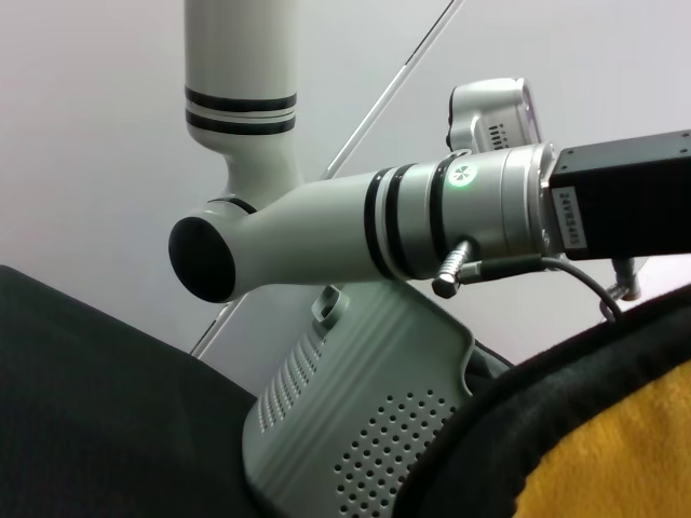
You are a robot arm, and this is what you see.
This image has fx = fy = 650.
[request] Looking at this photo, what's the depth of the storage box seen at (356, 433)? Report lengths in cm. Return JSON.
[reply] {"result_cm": 46.3}
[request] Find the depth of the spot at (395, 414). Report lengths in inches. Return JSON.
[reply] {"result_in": 18.1}
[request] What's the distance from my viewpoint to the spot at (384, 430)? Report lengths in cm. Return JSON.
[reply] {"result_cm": 46.5}
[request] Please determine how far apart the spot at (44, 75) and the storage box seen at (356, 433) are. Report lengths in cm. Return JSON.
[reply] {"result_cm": 41.6}
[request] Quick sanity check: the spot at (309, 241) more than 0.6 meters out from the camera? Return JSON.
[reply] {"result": false}
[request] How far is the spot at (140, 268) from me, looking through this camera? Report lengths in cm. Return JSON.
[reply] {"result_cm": 62.3}
